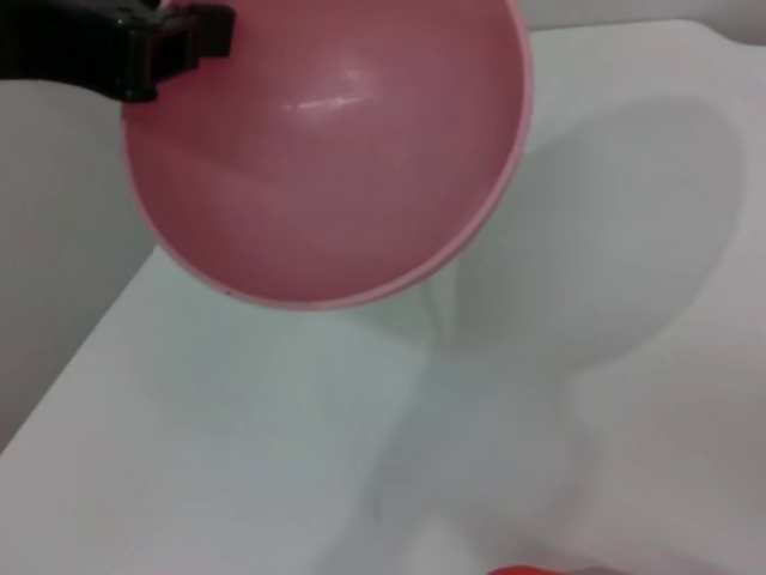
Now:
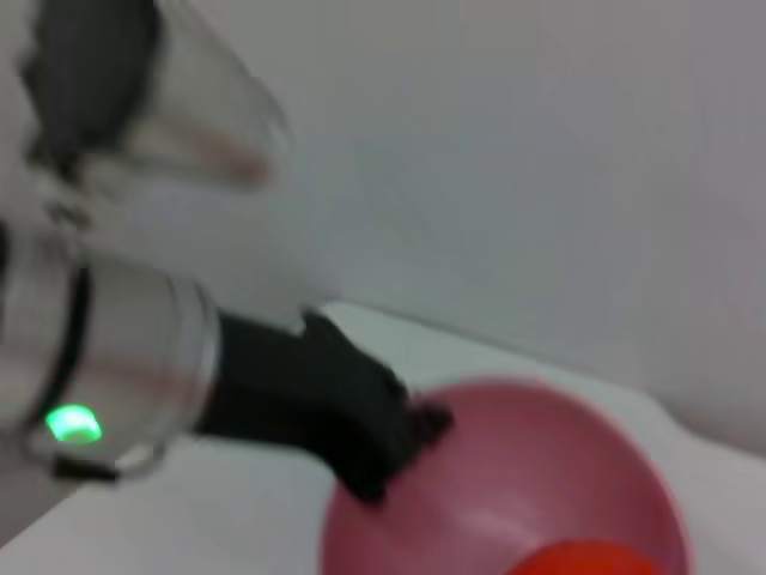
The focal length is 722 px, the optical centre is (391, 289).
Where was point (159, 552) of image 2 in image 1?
[176, 363]
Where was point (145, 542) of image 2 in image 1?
[161, 356]
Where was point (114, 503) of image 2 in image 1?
[127, 329]
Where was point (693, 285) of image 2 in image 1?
out of view
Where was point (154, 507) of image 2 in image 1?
[164, 321]
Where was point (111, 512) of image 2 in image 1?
[126, 337]
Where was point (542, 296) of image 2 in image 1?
out of view
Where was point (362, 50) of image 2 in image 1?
out of view
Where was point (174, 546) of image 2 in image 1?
[189, 353]
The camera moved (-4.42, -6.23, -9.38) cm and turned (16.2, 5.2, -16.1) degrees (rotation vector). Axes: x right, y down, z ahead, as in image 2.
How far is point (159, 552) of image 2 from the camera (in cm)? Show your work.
In image 1: (176, 363)
Lens distortion: small
With the camera's turn undone = (176, 363) rotated by (-16.2, -5.2, 16.1) degrees = (44, 504)
Disparity in x = 44 − 159 = -115 px
Pixels from centre = 44 − 391 = -347 px
Depth = (focal length × move right − pixels from centre × move ahead) / disparity = (722 × (-4.42) − (-347) × (-9.38)) / (-115) = (-3191.24 − 3254.86) / (-115) = -6446.1 / (-115) = 56.1 cm
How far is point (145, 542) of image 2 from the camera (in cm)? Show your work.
In image 1: (161, 356)
Lens distortion: small
With the camera's turn undone = (161, 356) rotated by (-16.2, -5.2, 16.1) degrees = (31, 492)
Disparity in x = 31 − 145 = -114 px
Pixels from centre = 31 − 391 = -360 px
Depth = (focal length × move right − pixels from centre × move ahead) / disparity = (722 × (-4.42) − (-360) × (-9.38)) / (-114) = (-3191.24 − 3376.8) / (-114) = -6568.04 / (-114) = 57.6 cm
